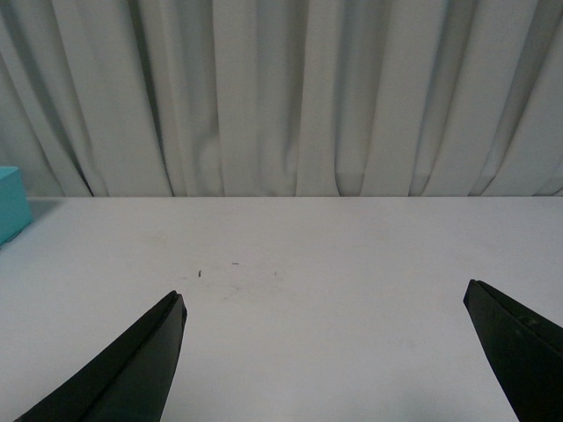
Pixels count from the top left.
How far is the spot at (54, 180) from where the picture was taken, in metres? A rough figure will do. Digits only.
0.66
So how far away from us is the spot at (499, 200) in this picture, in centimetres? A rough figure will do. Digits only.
70
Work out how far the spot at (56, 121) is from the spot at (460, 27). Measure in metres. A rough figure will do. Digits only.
0.67
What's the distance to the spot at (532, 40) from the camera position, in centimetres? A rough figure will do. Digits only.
52
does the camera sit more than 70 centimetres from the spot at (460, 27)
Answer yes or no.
No
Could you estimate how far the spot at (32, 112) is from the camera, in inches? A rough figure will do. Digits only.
23
